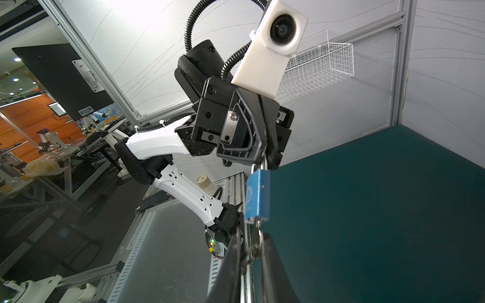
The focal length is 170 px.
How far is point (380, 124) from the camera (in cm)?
76.9
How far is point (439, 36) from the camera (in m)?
0.506
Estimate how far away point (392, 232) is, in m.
0.449
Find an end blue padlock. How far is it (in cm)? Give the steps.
Position in the image: (258, 188)
Edges: (257, 217), (258, 170)
Size in pixels = sqrt((258 - 257)^2 + (217 - 170)^2) = 47 px
Actual size ≈ 2.4 cm
Depth = focal length * actual size / size in pixels = 170 * 2.4 / 47 = 8.7 cm
